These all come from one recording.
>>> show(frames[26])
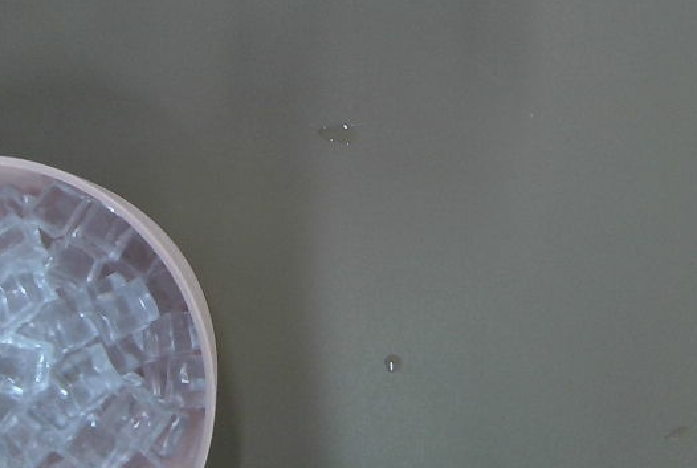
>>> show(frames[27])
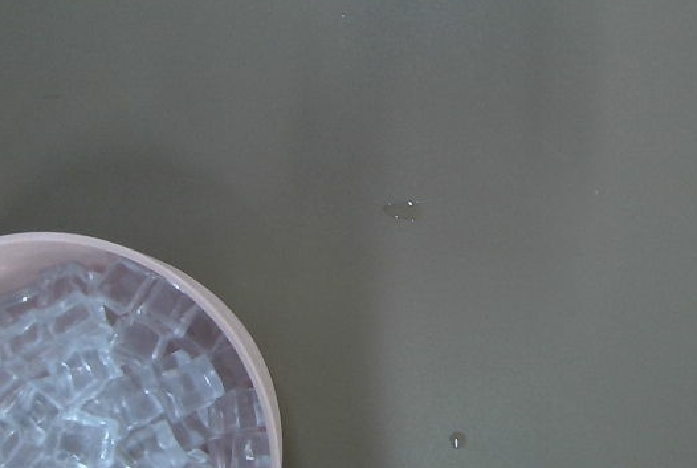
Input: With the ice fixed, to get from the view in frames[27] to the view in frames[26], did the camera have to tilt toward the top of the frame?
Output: no
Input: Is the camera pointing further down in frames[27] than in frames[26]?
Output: no
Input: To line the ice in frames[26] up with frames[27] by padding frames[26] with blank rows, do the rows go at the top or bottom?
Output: top
